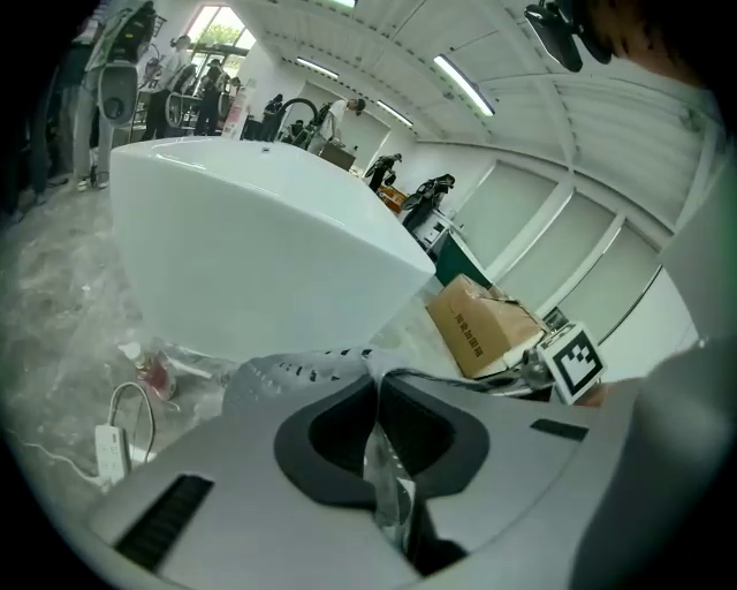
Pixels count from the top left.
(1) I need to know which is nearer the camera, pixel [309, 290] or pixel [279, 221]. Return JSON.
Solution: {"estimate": "pixel [279, 221]"}
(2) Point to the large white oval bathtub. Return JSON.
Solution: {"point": [265, 232]}
